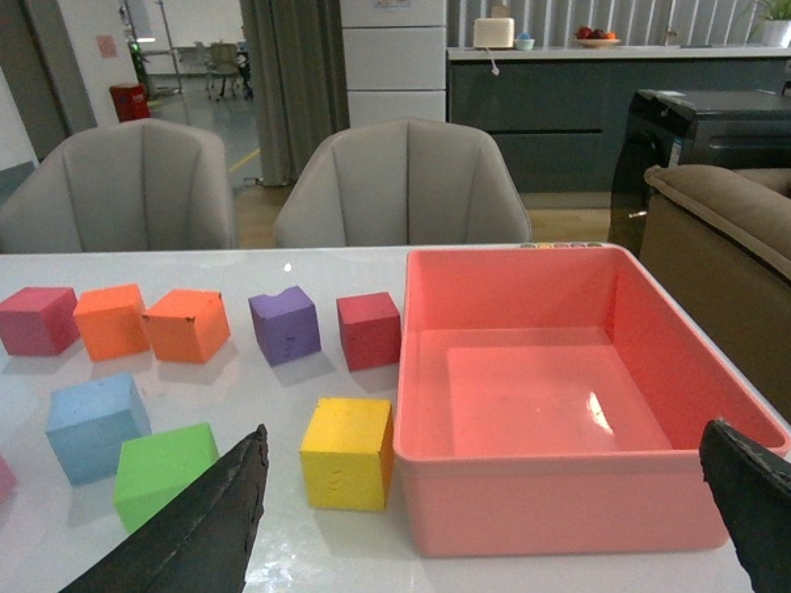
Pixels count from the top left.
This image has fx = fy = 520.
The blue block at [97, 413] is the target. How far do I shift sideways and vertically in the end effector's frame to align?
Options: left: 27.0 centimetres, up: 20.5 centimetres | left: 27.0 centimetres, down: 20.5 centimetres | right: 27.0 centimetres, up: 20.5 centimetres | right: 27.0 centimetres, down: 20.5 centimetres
left: 27.0 centimetres, down: 20.5 centimetres
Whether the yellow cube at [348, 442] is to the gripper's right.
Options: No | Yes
No
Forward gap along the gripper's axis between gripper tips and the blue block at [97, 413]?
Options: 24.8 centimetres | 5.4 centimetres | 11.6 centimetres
24.8 centimetres
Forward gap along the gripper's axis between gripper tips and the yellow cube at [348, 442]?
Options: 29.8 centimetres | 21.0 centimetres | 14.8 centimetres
21.0 centimetres
